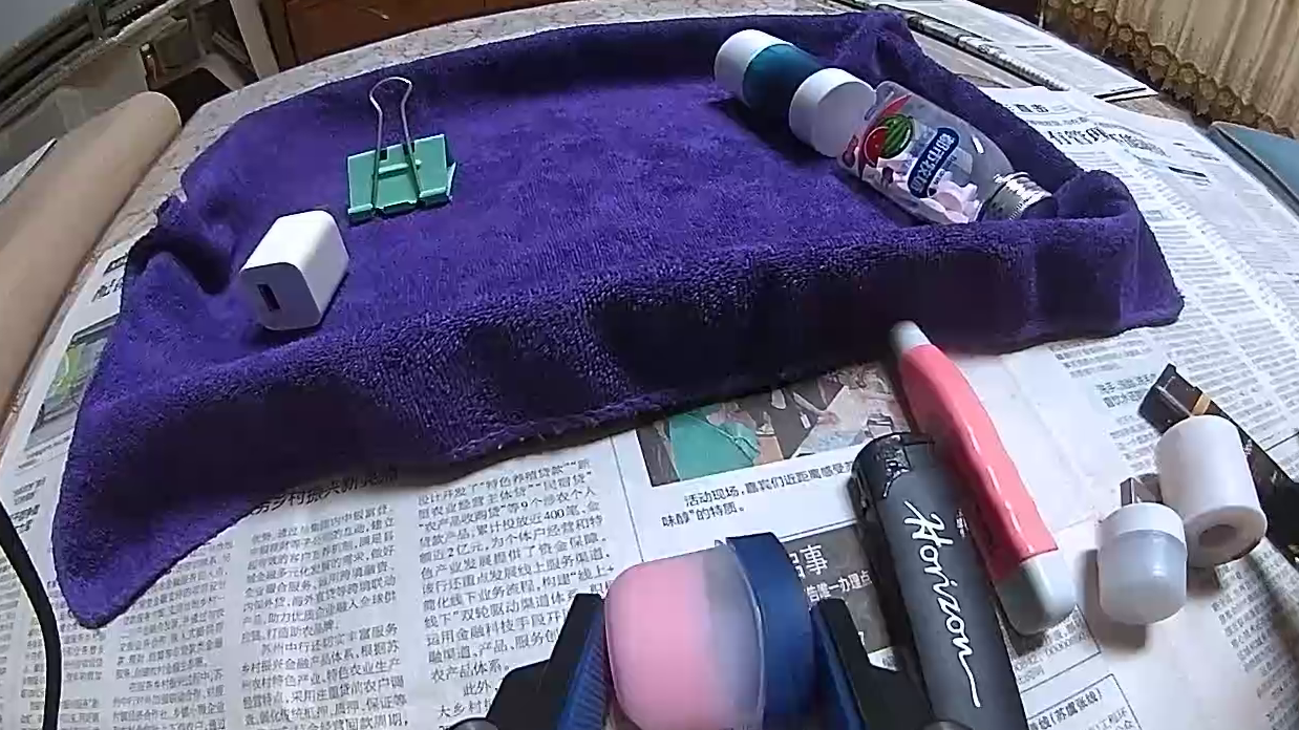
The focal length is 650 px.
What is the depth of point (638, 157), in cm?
23.3
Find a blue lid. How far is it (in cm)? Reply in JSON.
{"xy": [785, 620], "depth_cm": 10.4}
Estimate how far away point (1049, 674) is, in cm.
12.3
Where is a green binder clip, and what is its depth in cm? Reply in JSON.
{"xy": [412, 175], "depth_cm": 20.9}
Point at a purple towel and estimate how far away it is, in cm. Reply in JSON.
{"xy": [483, 326], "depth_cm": 13.1}
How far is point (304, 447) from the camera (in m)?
0.134
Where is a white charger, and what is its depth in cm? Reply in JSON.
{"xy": [290, 279], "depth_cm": 16.0}
